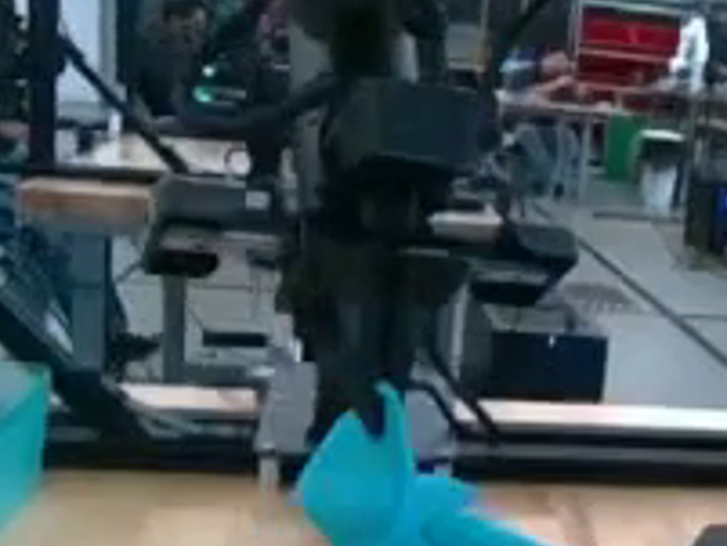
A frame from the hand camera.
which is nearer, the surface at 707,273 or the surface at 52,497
the surface at 52,497
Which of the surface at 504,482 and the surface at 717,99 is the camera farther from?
the surface at 717,99
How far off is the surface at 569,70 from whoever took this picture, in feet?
16.8 ft
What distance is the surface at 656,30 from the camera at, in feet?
16.5 ft
